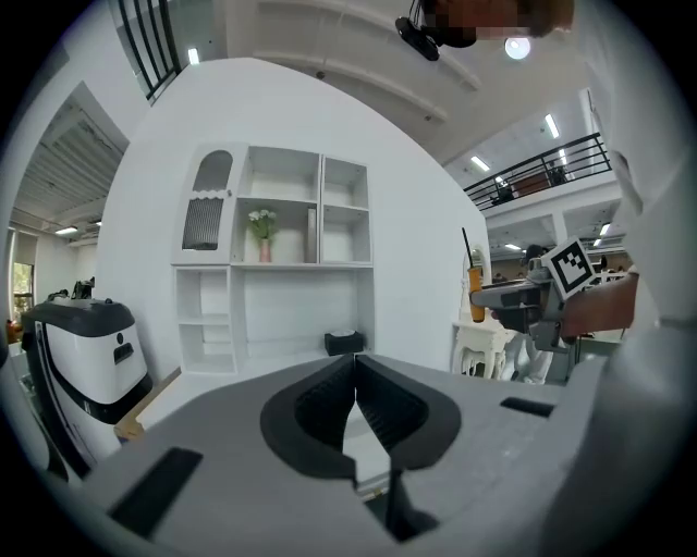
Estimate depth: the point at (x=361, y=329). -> Its depth is about 39.2 in.
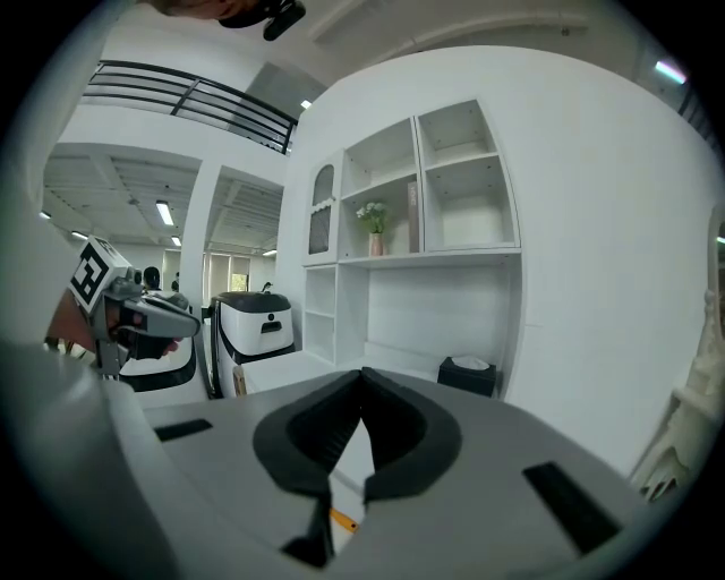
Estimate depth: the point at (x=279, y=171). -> Its depth is about 66.9 in.
